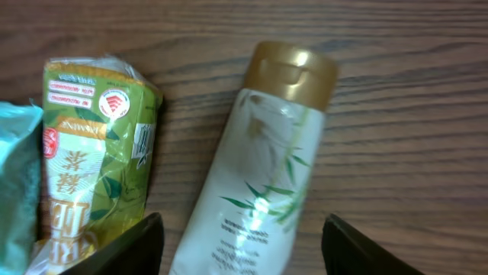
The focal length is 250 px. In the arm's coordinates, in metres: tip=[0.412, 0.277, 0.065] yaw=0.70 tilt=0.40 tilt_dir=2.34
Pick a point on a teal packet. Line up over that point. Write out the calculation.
Teal packet: pixel (20, 118)
Where the gripper would land: (243, 201)
Offset right in the image: about -0.137 m
Offset up in the image: about 0.044 m
Image right, in the arm's axes = (cos(yaw), sin(yaw)) = (cos(0.70), sin(0.70)) = (0.765, 0.644)
Image up, in the arm's axes = (-sin(yaw), cos(yaw)) = (-0.644, 0.765)
Move = offset right * image right + offset up * image up = -0.137 * (0.765, 0.644) + 0.044 * (-0.644, 0.765) = (-0.133, -0.055) m
Target = tip + move = (0.412, 0.277) + (-0.133, -0.055) = (0.279, 0.222) m
Length of the move = sqrt((-0.133)^2 + (-0.055)^2) = 0.144 m
Lined up before moving (within 0.02 m)? 0.144 >= 0.02, so no
